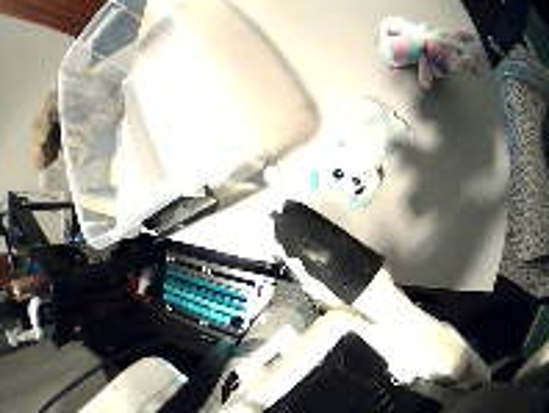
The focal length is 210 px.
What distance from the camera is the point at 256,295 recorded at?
0.39 meters

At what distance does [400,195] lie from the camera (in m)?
0.30

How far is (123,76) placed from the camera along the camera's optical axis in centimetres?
38.2

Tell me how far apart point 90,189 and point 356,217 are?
43.1cm

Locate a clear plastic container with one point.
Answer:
[126, 76]

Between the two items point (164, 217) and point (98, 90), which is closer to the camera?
point (164, 217)

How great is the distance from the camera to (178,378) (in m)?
0.15

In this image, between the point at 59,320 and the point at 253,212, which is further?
the point at 59,320

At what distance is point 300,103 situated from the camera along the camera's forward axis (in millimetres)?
328

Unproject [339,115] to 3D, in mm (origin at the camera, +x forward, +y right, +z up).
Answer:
(316, 107, 140)

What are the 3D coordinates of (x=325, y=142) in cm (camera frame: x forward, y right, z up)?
(32.4, 8.2, 9.7)

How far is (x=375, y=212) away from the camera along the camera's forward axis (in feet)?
1.02

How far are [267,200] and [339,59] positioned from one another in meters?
0.27

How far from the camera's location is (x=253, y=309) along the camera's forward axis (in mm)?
397

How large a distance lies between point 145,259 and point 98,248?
843 mm

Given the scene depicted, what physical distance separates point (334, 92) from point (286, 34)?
14.7 centimetres

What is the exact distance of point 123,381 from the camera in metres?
0.12

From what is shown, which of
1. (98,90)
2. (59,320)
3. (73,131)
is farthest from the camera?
(59,320)
